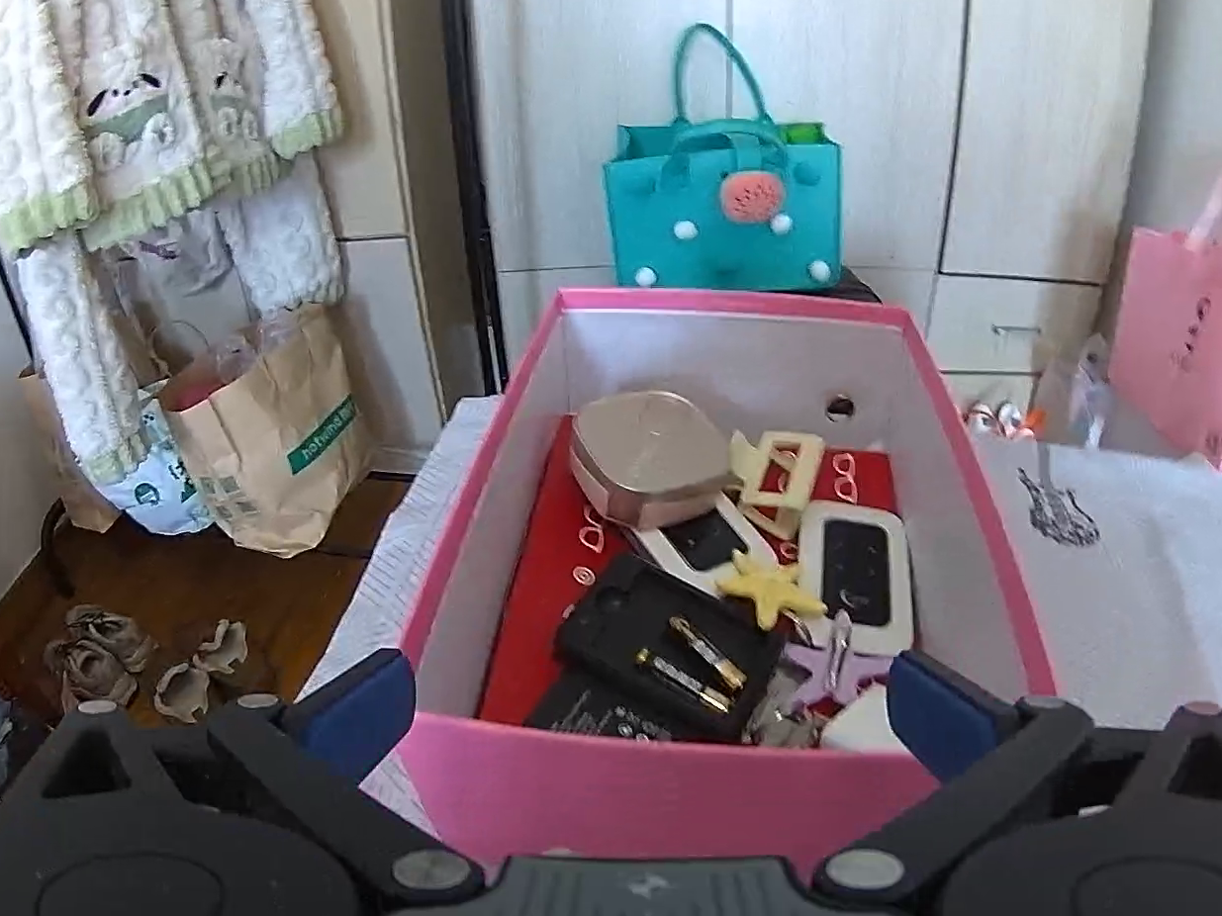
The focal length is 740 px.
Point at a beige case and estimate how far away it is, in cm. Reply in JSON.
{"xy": [647, 457], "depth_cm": 36.6}
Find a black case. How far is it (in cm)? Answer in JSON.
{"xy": [662, 655], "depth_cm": 31.1}
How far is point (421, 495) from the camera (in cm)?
43.4
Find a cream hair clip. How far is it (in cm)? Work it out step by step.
Location: (771, 477)
Edges: (755, 522), (783, 431)
Span in the image = √((783 − 755)² + (522 − 431)²) = 95 px
Real span ≈ 5.4 cm
Depth = focal length × real span ÷ span in the image = 740 × 5.4 ÷ 95 = 42.1 cm
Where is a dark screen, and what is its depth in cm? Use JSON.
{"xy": [860, 576], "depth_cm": 36.0}
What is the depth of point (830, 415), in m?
0.451
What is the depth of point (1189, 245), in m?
0.790
